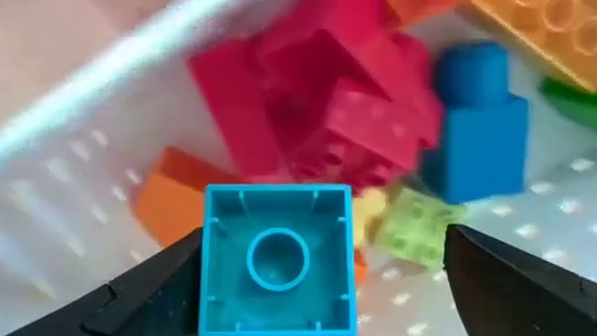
Q: Check the photo: how much farther is the spot at pixel (469,306) than the spot at pixel (589,305)? No need to be exact.
A: That's about 3 centimetres.
Q: Check if the teal brick @ (274,259) is closer to camera than the spot at pixel (527,226). Write 1 for yes and 0 for no.
A: 1
Q: If I'm looking through this camera, how far away is the spot at pixel (384,68)? No need to be exact.
A: It's roughly 13 centimetres from the lens.
Q: Please determine whether the spot at pixel (567,290) is closer to the camera than the spot at pixel (307,72). Write 1 for yes and 0 for no.
A: 1
Q: Work out how far the spot at pixel (98,207) is from the camera's viewpoint. No need to be exact.
A: 15 centimetres from the camera.
Q: Length of the straight line joining the teal brick @ (274,259) and the spot at pixel (567,290)? No need to be exact.
A: Approximately 6 centimetres.
